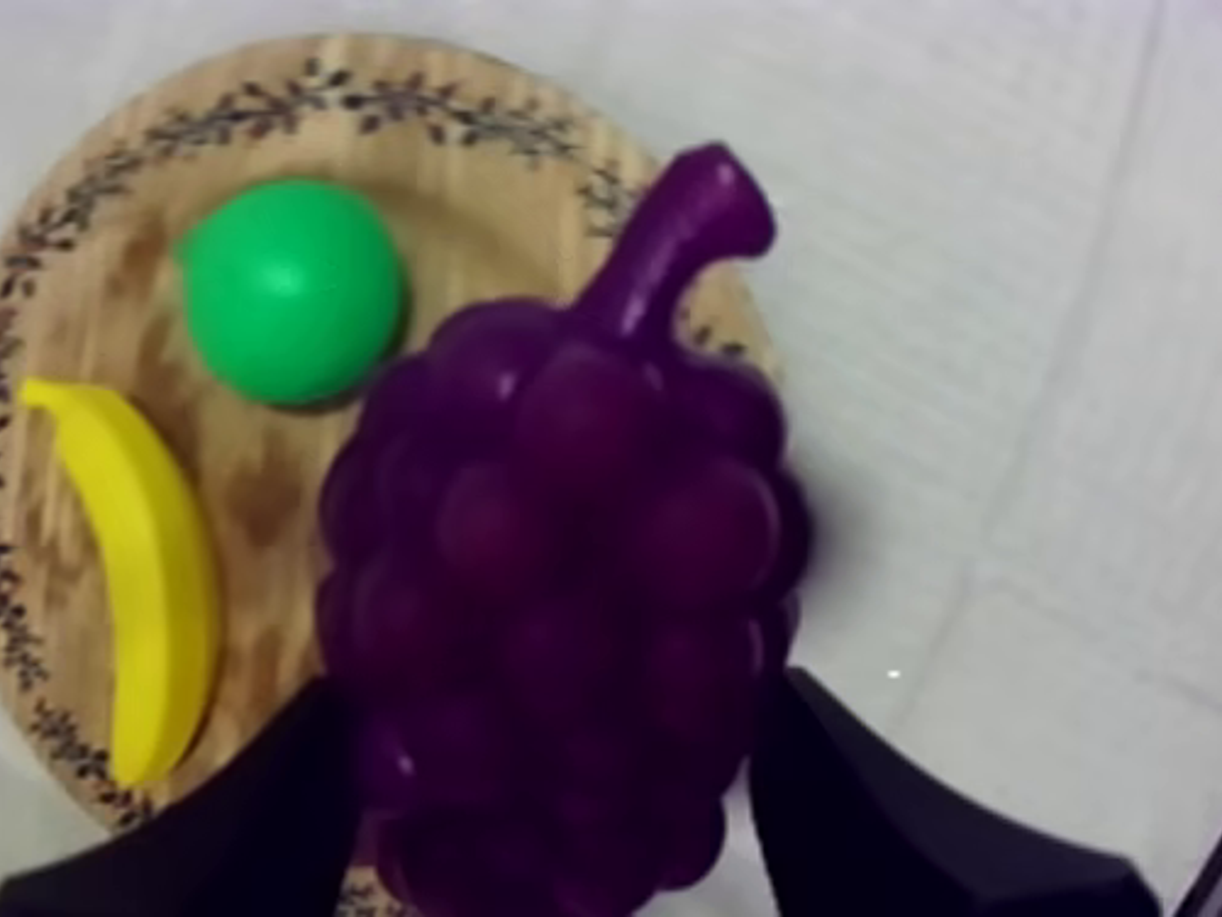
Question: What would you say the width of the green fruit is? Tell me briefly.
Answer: Roughly 0.068 metres.

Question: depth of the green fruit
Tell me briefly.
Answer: Estimated at 0.262 metres.

